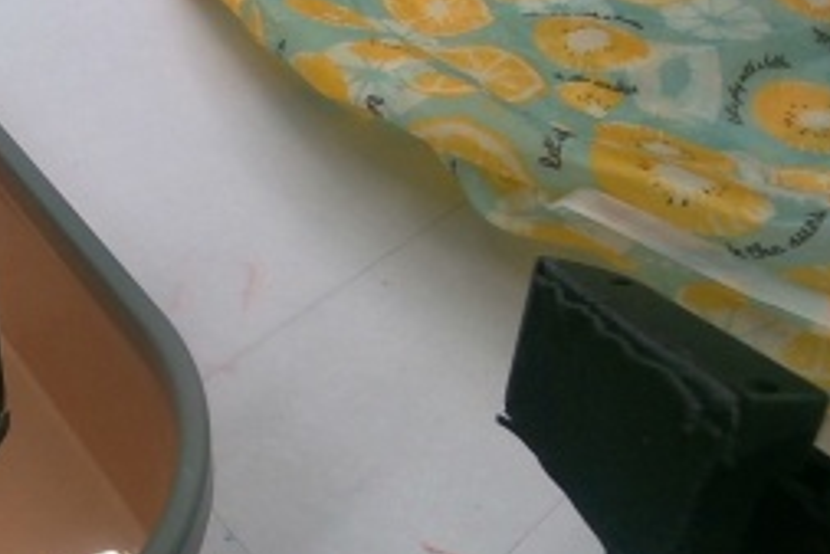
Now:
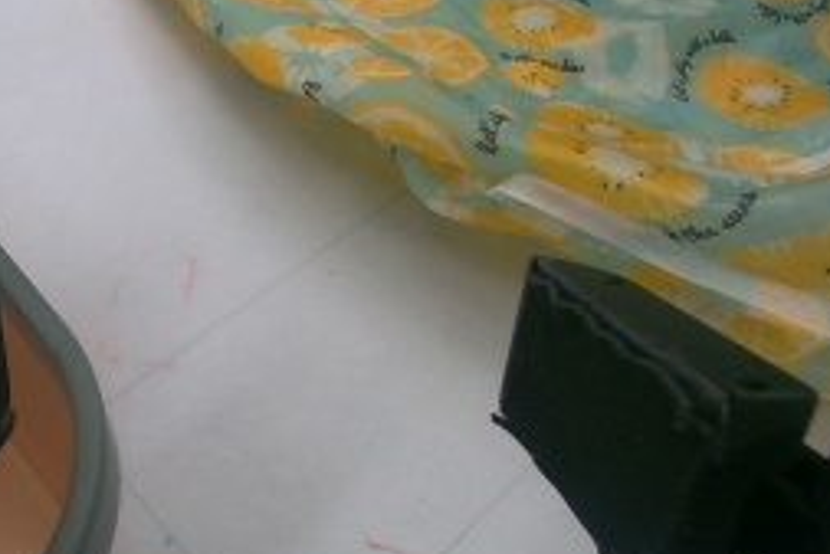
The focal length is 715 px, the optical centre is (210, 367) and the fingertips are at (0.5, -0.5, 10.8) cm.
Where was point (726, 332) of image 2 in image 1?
[789, 349]
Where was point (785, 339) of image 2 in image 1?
out of view
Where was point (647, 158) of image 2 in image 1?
[712, 177]
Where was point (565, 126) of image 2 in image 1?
[625, 144]
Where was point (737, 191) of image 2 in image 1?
[804, 210]
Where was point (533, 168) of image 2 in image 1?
[596, 184]
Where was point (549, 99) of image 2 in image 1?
[604, 119]
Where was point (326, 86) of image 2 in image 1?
[389, 101]
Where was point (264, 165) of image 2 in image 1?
[320, 177]
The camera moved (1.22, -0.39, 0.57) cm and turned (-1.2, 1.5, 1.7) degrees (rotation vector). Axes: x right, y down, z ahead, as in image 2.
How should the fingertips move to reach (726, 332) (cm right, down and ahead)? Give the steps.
Match in image 1: (789, 349)
Lens distortion: small
Corrected for the turn = (789, 349) rotated by (1.2, -1.5, -1.7) degrees = (758, 318)
Disparity in x = 758 - 726 = 32 px
Pixels from centre = 758 - 210 = 548 px
Depth = (focal length × move right - pixels from centre × move ahead) / disparity = (715 × 1.22 - 548 × 0.57) / 32 = (872.3 - 312.36) / 32 = 559.94 / 32 = 17.5 cm
Right of the camera ≈ 12.8 cm
Down from the camera ≈ -0.9 cm
From the fingertips = (right, down, depth) - fingertips = (12.8, -0.9, 17.5) - (0.5, -0.5, 10.8) = (12.3, -0.4, 6.7) cm
If I closed now, would that point be between the fingertips? no
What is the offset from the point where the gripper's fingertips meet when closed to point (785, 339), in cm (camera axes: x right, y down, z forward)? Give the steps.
Match in image 1: out of view, so can't triangulate
Depth by eye ≈ 16.6 cm
Right of the camera ≈ 13.5 cm
Down from the camera ≈ -0.7 cm
From the fingertips = (right, down, depth) - fingertips = (13.5, -0.7, 16.6) - (0.5, -0.5, 10.8) = (13.0, -0.2, 5.8) cm
If I closed now, would that point be between the fingertips? no
